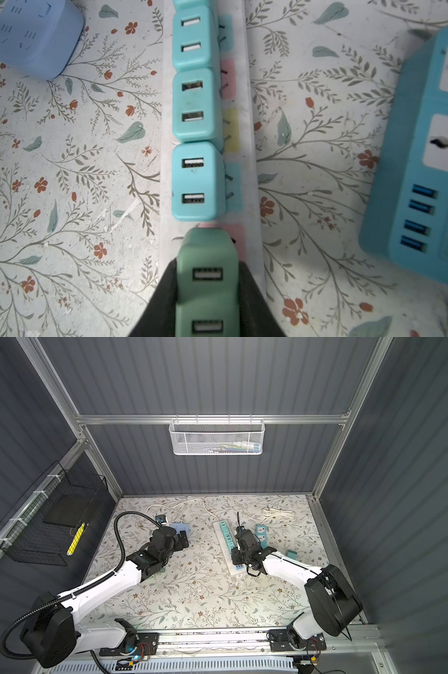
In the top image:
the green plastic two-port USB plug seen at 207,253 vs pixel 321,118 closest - The green plastic two-port USB plug seen at 207,253
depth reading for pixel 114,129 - 19.7 cm
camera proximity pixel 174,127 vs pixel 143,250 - Pixel 174,127
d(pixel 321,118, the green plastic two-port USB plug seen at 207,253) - 15.1 cm
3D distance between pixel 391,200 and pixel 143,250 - 19.8 cm
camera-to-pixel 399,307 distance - 14.6 cm
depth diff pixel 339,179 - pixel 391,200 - 2.8 cm
